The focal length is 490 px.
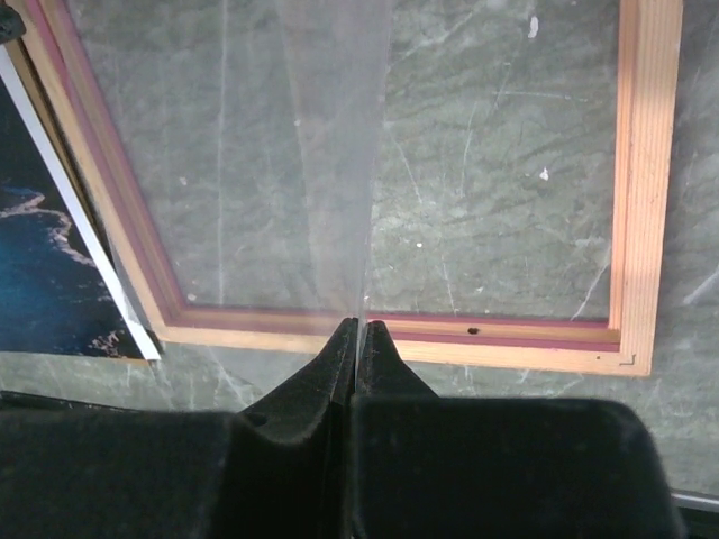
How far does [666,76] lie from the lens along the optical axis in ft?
0.63

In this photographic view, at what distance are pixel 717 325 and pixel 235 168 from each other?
283mm

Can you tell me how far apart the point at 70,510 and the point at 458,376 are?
0.999 ft

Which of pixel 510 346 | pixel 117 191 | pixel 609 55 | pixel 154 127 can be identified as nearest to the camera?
pixel 609 55

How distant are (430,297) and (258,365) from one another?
6.39 inches

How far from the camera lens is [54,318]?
452mm

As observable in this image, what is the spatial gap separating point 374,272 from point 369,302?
2.4 cm

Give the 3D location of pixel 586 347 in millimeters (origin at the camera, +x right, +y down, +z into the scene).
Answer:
(124, 43, 260)

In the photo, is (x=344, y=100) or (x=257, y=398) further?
(x=257, y=398)

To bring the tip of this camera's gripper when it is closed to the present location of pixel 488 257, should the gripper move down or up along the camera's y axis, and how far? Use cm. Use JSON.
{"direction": "up", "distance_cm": 2.5}

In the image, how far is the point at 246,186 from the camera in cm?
30.6

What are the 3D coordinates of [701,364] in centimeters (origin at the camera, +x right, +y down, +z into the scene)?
(18.5, 5.1, 25.2)

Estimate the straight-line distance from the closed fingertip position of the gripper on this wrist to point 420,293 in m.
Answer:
0.15

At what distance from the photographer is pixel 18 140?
357 millimetres

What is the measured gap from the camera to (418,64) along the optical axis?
0.768 feet

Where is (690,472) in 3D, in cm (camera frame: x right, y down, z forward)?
(20.4, 12.5, 28.7)

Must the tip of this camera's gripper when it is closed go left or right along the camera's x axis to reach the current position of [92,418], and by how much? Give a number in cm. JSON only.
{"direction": "left", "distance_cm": 2.0}

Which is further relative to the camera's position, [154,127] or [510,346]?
[154,127]

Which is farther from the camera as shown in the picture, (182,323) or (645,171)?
(182,323)

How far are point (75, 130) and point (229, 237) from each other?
0.13m

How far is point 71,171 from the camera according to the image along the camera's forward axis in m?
0.35

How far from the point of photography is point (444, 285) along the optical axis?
0.29 m

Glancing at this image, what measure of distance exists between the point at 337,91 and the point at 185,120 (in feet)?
0.34

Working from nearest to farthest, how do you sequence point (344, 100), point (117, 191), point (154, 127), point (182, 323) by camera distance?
point (344, 100), point (154, 127), point (117, 191), point (182, 323)

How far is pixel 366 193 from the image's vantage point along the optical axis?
0.910 feet

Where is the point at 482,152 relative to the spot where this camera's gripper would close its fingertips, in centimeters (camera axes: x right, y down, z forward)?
(6.0, -7.7, 9.3)

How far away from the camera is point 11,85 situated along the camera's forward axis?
1.095ft
